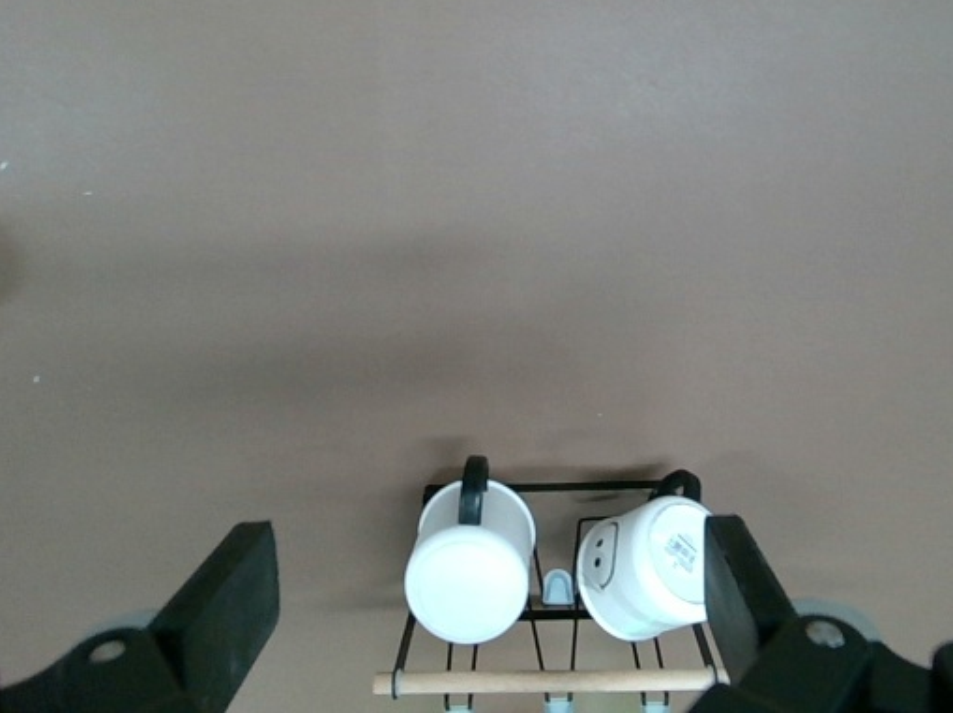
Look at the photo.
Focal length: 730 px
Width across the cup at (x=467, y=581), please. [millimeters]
roughly 81 mm
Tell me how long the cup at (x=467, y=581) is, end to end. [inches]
Roughly 4.5 in.
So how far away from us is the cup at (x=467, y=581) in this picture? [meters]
Looks like 0.495 m.
